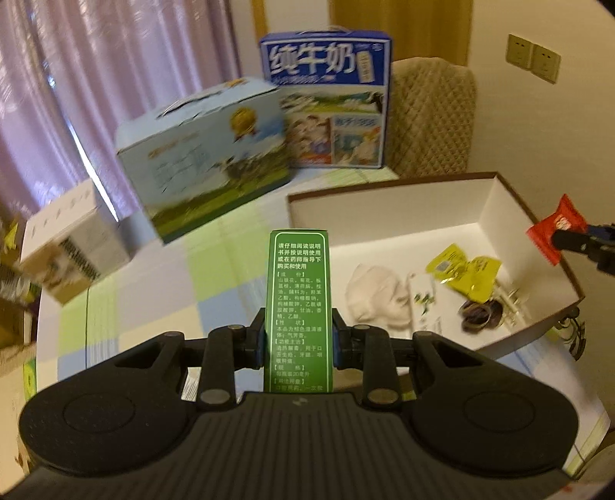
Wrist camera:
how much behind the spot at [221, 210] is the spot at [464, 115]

0.21 metres.

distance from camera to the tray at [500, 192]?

0.37 metres.

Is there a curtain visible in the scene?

Yes, a patterned curtain hangs at the upper left.

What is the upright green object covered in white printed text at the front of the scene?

A green box

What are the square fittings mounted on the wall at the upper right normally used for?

They are normally used for switching lights or supplying electrical power.

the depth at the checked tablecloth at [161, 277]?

0.44 metres.

